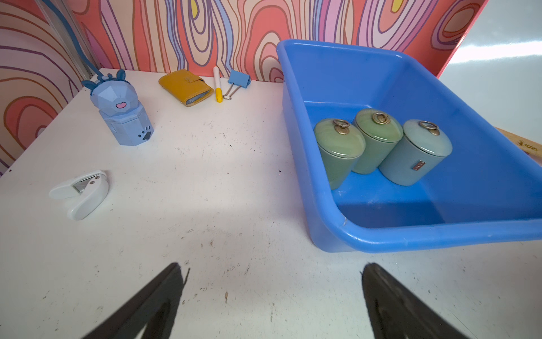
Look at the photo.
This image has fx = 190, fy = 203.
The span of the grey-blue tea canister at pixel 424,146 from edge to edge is 6.9 cm.
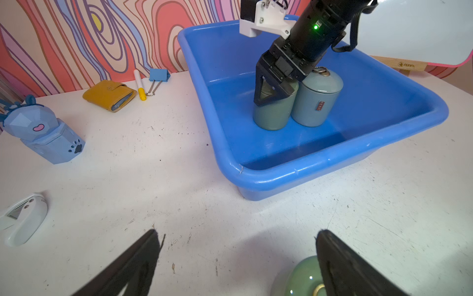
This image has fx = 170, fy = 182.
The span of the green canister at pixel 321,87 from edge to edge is 7.2 cm.
